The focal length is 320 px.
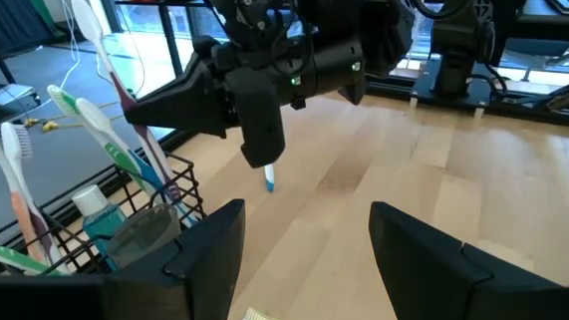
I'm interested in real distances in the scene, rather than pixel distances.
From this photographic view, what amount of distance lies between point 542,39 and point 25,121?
327.9 centimetres

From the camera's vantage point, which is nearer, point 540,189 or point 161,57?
point 540,189

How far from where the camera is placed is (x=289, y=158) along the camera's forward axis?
0.483m

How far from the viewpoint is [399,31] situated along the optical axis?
299 mm

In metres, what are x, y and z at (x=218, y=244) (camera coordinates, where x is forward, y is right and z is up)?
(0.074, -0.015, -0.019)

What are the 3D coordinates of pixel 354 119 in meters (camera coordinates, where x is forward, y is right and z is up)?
(0.572, 0.123, 0.072)

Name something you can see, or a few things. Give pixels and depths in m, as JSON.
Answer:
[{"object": "small teal tube", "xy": [101, 214], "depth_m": 0.278}, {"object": "basket", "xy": [130, 239], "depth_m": 0.249}]

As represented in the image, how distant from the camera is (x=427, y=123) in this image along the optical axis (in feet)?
1.792

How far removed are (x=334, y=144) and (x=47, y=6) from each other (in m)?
5.366

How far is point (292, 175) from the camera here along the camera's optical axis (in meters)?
0.449

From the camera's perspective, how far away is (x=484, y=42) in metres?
0.519

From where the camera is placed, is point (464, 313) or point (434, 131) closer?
point (464, 313)

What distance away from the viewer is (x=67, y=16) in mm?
4334

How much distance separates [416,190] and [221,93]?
0.932 ft

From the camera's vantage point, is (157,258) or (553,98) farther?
(553,98)

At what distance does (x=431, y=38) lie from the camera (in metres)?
0.534

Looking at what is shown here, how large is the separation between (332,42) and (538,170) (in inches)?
13.98

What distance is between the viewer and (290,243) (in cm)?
35.2
